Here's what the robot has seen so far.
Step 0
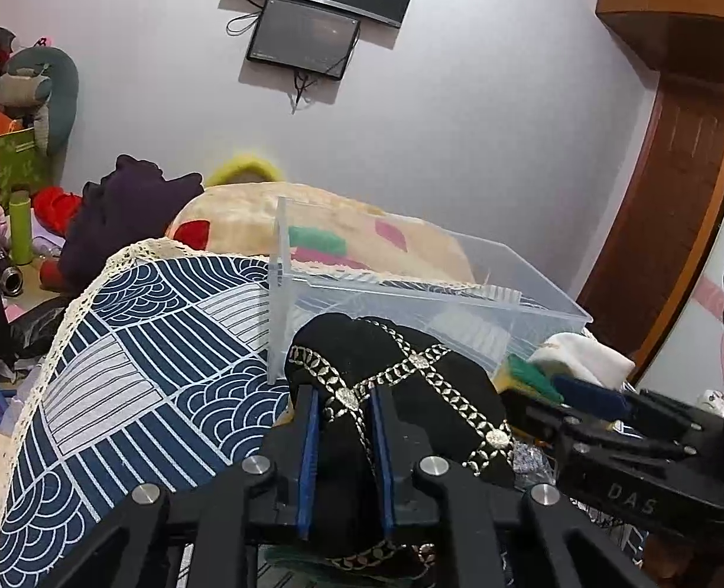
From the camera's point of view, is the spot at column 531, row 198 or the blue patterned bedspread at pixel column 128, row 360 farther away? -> The spot at column 531, row 198.
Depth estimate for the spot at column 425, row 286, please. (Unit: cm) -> 41 cm.
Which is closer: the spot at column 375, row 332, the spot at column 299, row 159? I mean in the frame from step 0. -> The spot at column 375, row 332.
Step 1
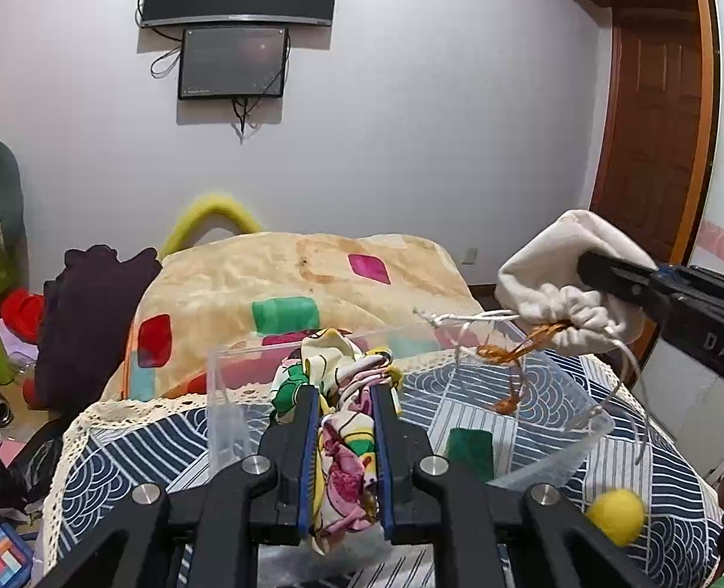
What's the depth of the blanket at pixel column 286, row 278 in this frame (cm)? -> 66 cm.
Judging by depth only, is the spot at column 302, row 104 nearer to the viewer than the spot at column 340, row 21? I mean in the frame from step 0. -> No.
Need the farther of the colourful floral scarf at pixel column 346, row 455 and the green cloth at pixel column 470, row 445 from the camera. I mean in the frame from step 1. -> The green cloth.
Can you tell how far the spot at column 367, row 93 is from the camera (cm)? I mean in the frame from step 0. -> 139 cm.
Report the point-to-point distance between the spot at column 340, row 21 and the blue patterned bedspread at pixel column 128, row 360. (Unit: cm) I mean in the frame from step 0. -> 147 cm.
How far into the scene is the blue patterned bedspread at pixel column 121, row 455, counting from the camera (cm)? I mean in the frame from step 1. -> 22 cm.
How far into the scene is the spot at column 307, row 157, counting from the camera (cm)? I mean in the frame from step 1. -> 140 cm.
